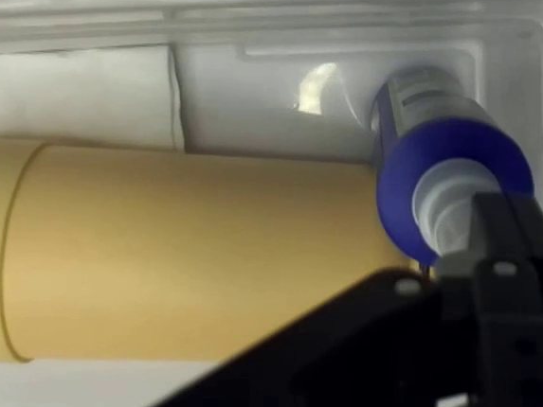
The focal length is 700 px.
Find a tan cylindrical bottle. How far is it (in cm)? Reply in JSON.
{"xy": [55, 252], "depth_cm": 26.6}
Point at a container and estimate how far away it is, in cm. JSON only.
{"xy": [291, 50], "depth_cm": 34.5}
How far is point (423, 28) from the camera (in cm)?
34.9
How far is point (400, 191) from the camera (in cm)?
21.5
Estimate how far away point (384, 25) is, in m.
0.347
